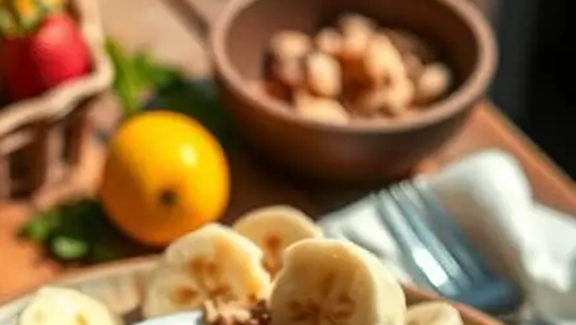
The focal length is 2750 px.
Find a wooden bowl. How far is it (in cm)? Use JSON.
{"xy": [357, 135], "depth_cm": 97.2}
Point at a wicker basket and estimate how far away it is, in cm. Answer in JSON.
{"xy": [26, 129], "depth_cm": 99.5}
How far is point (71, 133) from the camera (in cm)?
102.0
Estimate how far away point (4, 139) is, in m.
0.992
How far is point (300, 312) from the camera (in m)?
0.818
